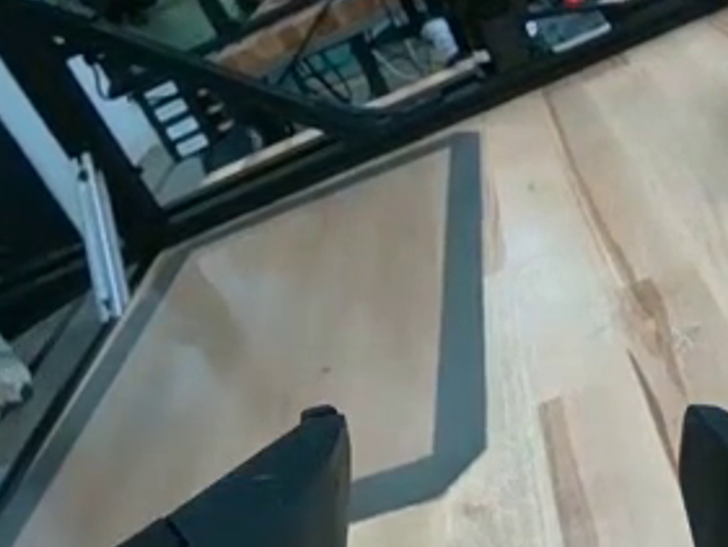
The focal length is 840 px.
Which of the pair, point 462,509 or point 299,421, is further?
point 299,421

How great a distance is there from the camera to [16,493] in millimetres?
515

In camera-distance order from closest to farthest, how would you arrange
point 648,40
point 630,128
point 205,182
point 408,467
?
point 408,467 → point 630,128 → point 648,40 → point 205,182

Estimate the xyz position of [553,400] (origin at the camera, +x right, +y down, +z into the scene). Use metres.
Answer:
(0.080, 0.053, 0.348)

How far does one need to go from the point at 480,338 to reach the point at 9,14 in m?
0.51

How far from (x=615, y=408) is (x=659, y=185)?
0.19m

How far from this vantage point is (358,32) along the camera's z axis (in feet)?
5.59

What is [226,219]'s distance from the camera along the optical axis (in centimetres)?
78.4

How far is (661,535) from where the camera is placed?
0.864 ft

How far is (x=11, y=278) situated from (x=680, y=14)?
66.5 cm

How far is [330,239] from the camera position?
24.94 inches

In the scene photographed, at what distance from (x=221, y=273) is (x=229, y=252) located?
0.123 feet

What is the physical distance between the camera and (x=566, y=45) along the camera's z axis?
2.279 feet

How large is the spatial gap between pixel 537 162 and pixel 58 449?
36.0 centimetres

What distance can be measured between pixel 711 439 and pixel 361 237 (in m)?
0.52

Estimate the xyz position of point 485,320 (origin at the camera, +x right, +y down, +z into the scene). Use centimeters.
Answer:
(6.3, 2.4, 43.0)

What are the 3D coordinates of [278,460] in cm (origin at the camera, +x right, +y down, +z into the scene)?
(-0.9, 2.0, 9.0)

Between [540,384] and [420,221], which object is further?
[420,221]

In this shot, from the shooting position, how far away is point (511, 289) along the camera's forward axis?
1.459 ft

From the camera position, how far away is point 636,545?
26.4cm

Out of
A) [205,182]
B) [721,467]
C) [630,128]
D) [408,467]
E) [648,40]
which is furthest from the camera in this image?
[205,182]

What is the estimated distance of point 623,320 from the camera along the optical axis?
14.71 inches
